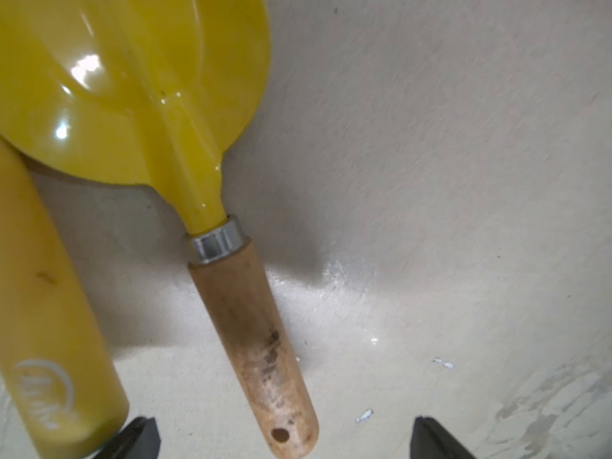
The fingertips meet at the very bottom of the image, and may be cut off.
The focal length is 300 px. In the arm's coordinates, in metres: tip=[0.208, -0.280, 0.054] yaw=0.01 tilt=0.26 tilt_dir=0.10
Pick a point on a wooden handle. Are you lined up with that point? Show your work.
Wooden handle: at (252, 345)
Spot straight below the gripper: (280, 409)
Gap right in the image ≈ -0.007 m
Gap up in the image ≈ 0.024 m
Image right, in the arm's axes = (cos(yaw), sin(yaw)) = (cos(0.01), sin(0.01)) = (1.000, 0.010)
Image up, in the arm's axes = (-sin(yaw), cos(yaw)) = (-0.010, 1.000)
Move = gap right × image right + gap up × image up = -0.007 × (1.000, 0.010) + 0.024 × (-0.010, 1.000) = (-0.007, 0.024) m
Target = tip + move = (0.208, -0.280) + (-0.007, 0.024) = (0.201, -0.256) m
Length of the move = √((-0.007)² + 0.024²) = 0.025 m
Lined up (within 0.02 m)? 0.025 ≥ 0.02, so no
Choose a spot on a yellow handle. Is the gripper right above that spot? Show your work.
Yellow handle: at (9, 261)
Spot straight below the gripper: (280, 409)
Gap right in the image ≈ -0.061 m
Gap up in the image ≈ 0.057 m
Image right, in the arm's axes = (cos(yaw), sin(yaw)) = (cos(0.01), sin(0.01)) = (1.000, 0.010)
Image up, in the arm's axes = (-sin(yaw), cos(yaw)) = (-0.010, 1.000)
Move = gap right × image right + gap up × image up = -0.061 × (1.000, 0.010) + 0.057 × (-0.010, 1.000) = (-0.062, 0.056) m
Target = tip + move = (0.208, -0.280) + (-0.062, 0.056) = (0.146, -0.224) m
Length of the move = √((-0.062)² + 0.056²) = 0.084 m
Lined up (within 0.02 m)? 0.084 ≥ 0.02, so no
